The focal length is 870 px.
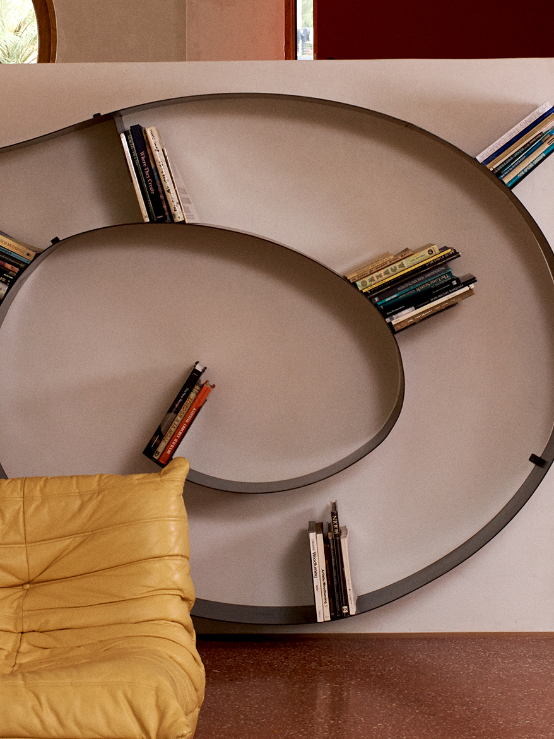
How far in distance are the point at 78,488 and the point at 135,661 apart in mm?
663

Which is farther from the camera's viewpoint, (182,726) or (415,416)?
(415,416)

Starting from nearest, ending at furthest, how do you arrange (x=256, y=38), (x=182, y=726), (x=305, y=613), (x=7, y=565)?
(x=182, y=726) → (x=7, y=565) → (x=305, y=613) → (x=256, y=38)

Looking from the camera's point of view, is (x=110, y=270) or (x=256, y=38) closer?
(x=110, y=270)

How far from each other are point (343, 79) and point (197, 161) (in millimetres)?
597

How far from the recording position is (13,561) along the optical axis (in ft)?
8.31

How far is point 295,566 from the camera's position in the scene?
10.5ft

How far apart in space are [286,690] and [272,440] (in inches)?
34.0

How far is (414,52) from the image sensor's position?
17.9 feet

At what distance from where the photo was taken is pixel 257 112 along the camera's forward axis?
311 cm

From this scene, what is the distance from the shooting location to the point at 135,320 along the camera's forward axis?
3.17 meters

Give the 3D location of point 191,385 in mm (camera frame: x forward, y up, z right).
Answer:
(3062, -58, -302)

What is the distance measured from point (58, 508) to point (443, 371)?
1.44 metres

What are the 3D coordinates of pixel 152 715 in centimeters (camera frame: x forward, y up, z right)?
(199, -79, -29)

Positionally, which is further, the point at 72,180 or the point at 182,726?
the point at 72,180

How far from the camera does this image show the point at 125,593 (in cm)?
242

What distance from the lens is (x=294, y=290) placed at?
124 inches

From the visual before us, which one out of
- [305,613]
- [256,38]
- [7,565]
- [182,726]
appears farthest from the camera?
[256,38]

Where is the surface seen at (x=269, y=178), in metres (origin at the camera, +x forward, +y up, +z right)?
(3.13, 0.69, -0.03)

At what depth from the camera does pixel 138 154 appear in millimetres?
2923

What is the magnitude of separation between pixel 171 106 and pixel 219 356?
0.91 meters

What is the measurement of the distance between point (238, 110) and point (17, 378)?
1.26 m

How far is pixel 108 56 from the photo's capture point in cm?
465
